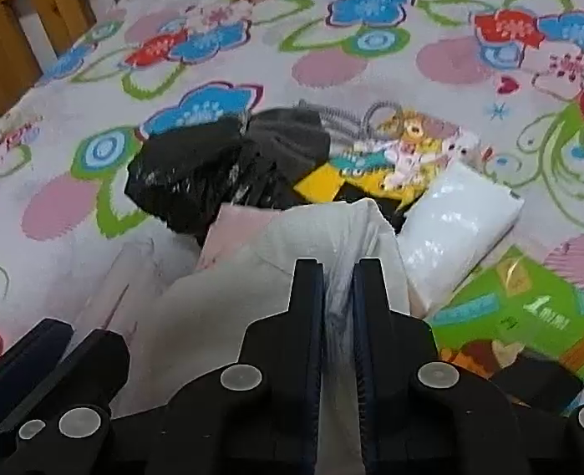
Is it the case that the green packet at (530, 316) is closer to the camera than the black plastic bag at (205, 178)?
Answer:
yes
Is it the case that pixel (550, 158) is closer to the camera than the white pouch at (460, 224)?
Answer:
no
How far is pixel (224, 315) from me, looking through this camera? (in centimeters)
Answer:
14.8 centimeters
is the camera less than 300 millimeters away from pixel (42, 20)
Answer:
no
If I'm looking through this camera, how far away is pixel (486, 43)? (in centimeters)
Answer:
31.0 centimeters
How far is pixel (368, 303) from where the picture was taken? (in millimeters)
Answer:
103 millimeters
